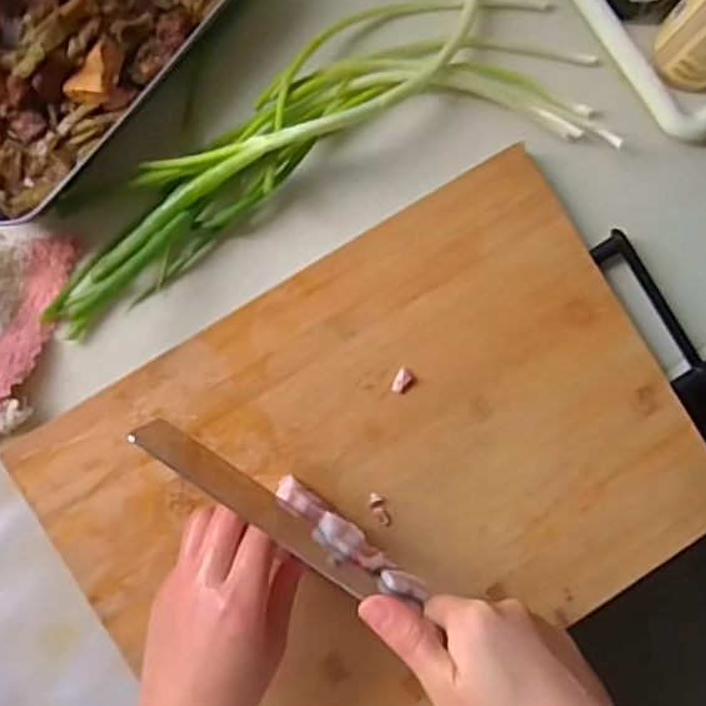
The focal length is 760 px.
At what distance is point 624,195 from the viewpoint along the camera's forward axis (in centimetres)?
53.3

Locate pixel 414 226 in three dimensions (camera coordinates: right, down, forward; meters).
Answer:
(0.042, -0.085, 0.517)

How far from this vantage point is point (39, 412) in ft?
1.682

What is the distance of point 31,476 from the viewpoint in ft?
1.620

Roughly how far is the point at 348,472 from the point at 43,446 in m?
0.195

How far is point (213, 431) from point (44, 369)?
0.121 meters

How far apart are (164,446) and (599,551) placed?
0.293 m

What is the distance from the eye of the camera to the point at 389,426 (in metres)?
0.506

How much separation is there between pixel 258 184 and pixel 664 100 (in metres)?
0.290

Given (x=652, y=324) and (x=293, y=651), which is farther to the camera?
(x=652, y=324)

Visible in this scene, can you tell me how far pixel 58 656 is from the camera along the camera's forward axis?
0.502 metres

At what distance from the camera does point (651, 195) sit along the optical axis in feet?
1.768

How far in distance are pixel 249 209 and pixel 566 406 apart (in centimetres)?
25.4

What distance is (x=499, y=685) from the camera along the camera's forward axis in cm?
33.7

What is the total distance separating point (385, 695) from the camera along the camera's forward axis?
48.7 centimetres

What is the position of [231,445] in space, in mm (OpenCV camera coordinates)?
(-79, 61, 500)

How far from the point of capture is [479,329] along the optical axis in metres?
0.512

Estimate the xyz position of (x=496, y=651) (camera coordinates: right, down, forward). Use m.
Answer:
(0.067, 0.138, 0.346)

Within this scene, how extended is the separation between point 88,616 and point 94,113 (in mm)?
329
